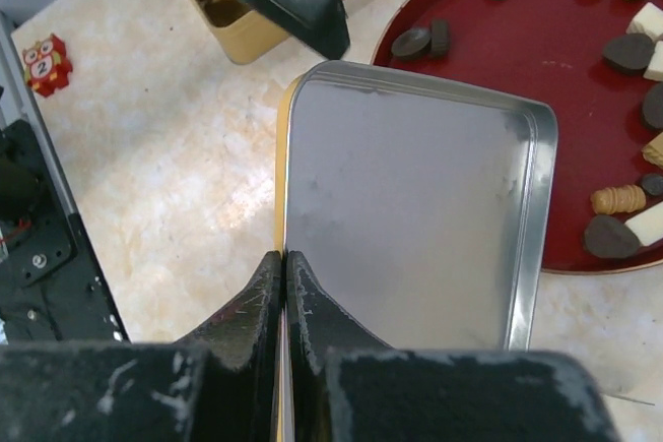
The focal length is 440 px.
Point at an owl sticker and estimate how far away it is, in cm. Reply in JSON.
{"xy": [50, 62], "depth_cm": 51.8}
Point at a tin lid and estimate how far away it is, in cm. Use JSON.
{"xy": [415, 198], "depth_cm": 18.7}
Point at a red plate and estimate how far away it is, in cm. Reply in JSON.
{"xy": [537, 46], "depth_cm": 38.4}
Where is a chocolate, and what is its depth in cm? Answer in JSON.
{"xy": [662, 103], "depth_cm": 32.7}
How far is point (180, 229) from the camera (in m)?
0.429
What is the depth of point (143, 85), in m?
0.494
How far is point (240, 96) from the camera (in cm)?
45.5
